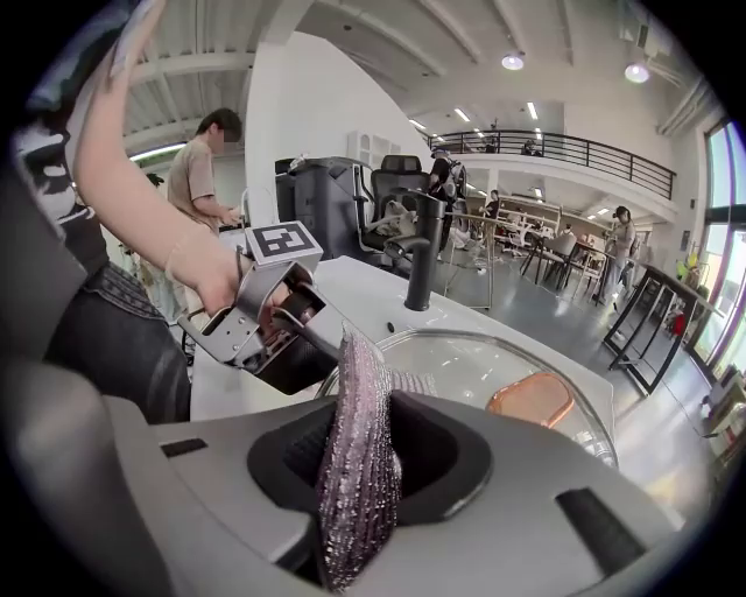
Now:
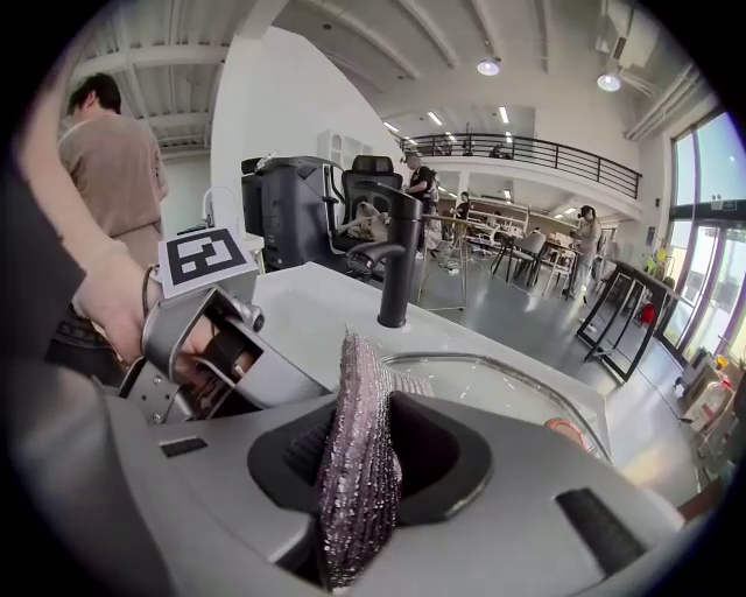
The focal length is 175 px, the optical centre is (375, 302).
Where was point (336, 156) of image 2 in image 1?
[364, 156]
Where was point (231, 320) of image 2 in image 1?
[304, 283]
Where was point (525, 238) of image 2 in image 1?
[555, 239]
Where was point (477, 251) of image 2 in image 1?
[507, 251]
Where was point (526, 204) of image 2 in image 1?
[557, 203]
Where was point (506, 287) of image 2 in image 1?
[535, 289]
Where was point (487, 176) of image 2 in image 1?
[517, 174]
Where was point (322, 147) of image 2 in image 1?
[351, 147]
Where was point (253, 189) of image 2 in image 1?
[286, 188]
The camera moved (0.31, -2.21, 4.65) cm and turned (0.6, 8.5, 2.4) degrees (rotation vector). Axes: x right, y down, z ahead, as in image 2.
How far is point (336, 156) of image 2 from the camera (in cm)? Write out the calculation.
Same point in image 1: (364, 156)
Lens distortion: too large to triangulate
Depth by eye ≈ 210.2 cm
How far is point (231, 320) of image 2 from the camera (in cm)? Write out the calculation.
Same point in image 1: (304, 283)
Lens distortion: too large to triangulate
Depth by eye ≈ 9.0 cm
